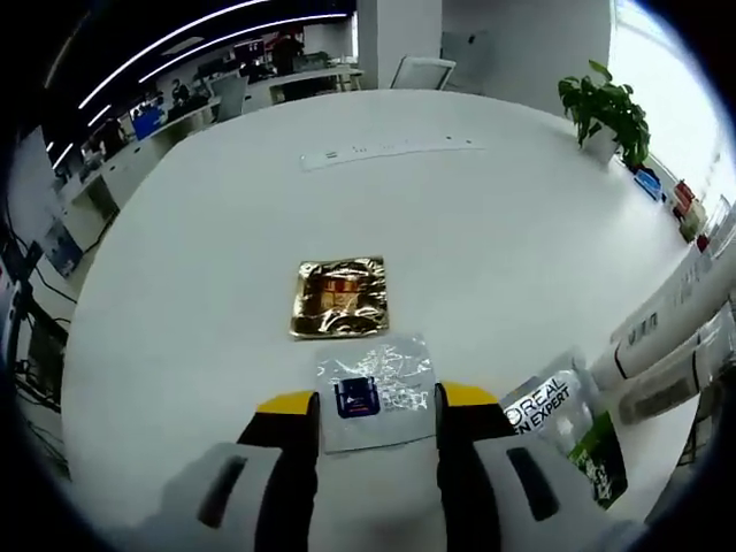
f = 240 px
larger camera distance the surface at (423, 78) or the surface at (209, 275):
the surface at (423, 78)
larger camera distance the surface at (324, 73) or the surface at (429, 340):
the surface at (324, 73)
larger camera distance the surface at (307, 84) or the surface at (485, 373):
the surface at (307, 84)
